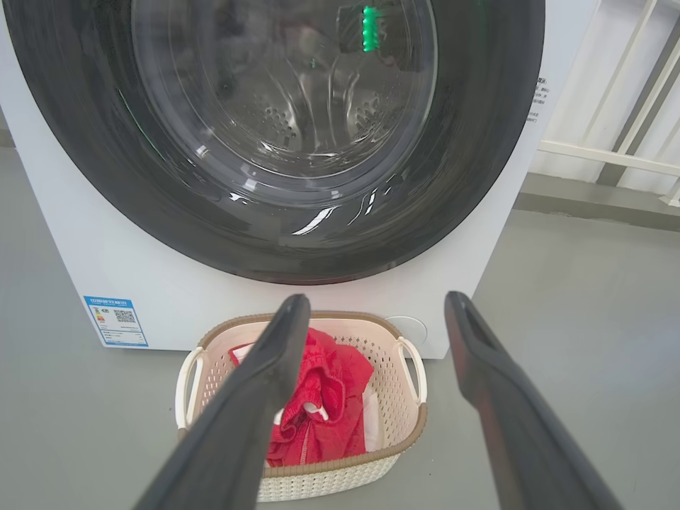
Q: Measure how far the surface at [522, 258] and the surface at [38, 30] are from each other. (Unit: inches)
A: 46.8
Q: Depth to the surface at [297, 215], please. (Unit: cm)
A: 48.0
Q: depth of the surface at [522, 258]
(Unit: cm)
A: 109.2
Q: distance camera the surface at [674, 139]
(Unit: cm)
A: 123.3
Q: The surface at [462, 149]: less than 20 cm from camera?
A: no
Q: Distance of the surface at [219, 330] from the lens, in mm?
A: 540
